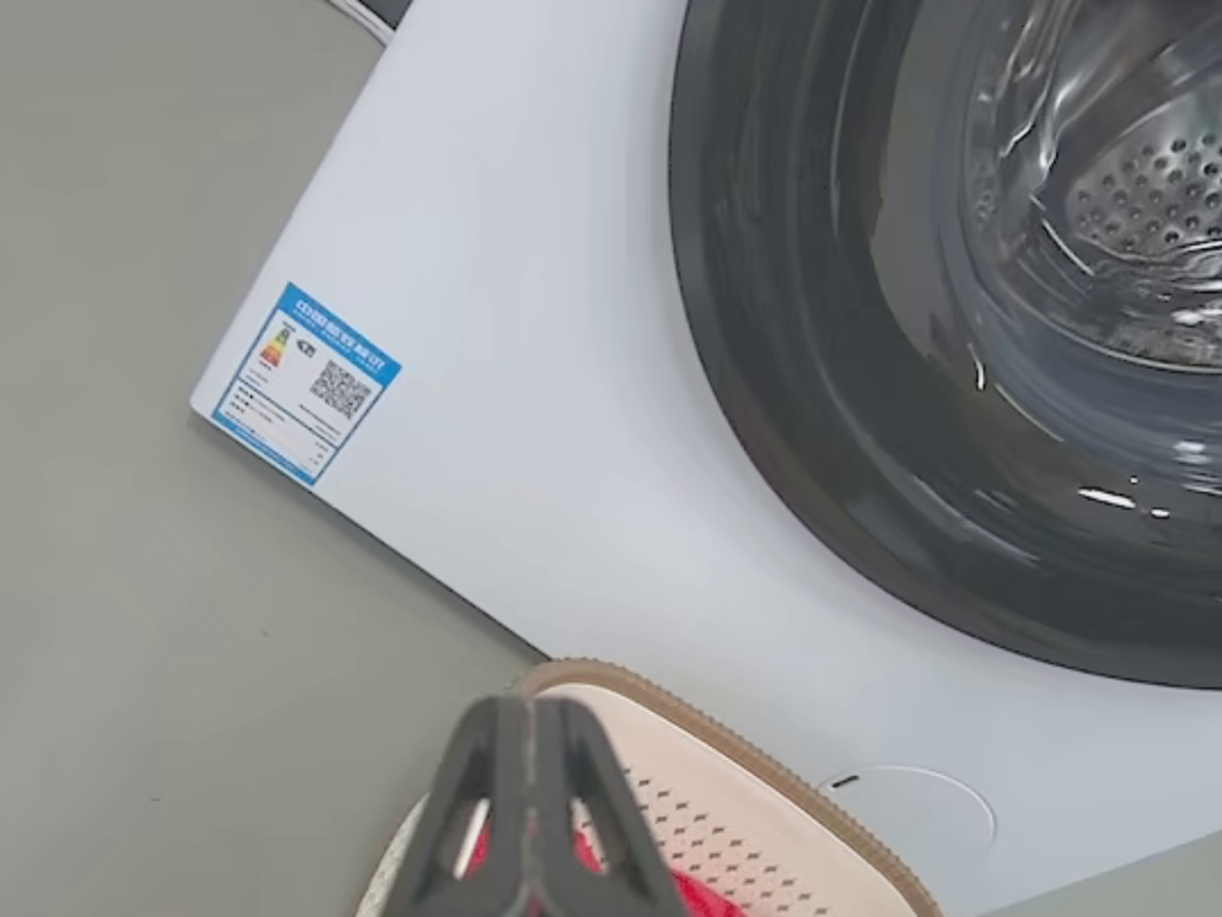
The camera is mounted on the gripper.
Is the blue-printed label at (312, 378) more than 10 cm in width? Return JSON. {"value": false}
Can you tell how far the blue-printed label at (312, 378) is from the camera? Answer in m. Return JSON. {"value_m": 0.602}
